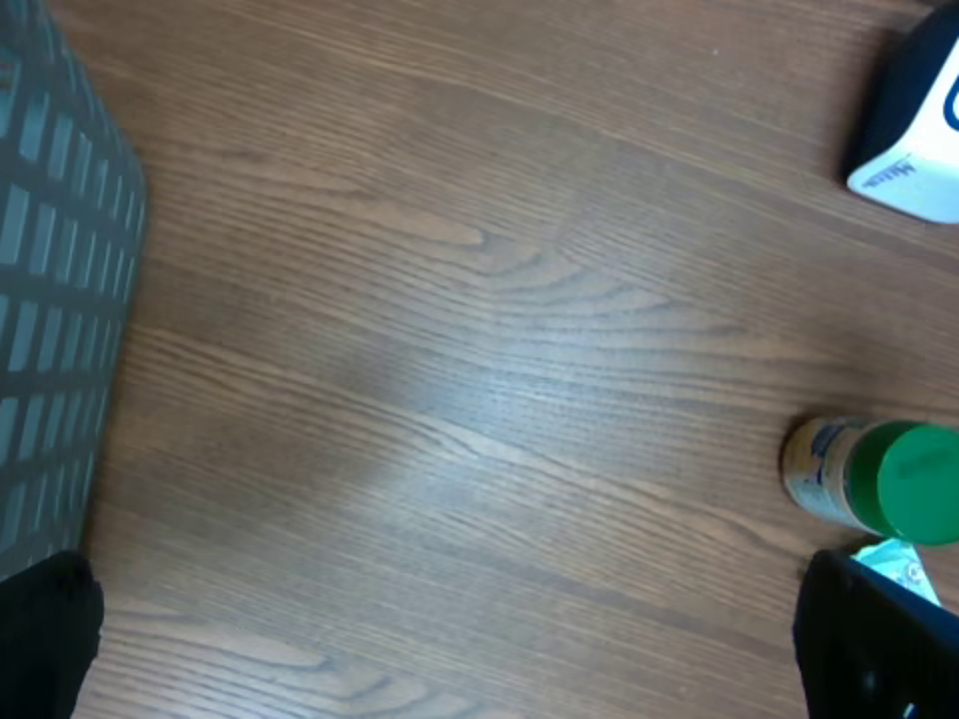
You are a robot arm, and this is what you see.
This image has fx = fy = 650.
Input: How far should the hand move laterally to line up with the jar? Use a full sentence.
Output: The lateral shift required before the jaws line up with the jar is 0.253 m to the right.
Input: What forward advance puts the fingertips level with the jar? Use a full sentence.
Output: Looking down the gripper's axis, the fingertips are behind the jar by 0.211 m.
